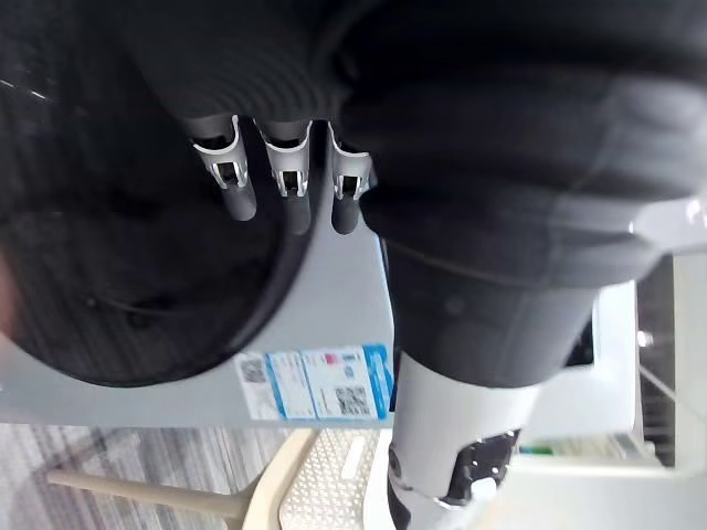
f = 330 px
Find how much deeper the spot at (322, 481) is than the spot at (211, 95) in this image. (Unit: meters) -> 0.401 m
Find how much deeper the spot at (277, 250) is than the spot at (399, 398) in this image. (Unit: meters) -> 0.147 m
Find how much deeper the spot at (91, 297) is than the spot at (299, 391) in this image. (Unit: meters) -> 0.050 m
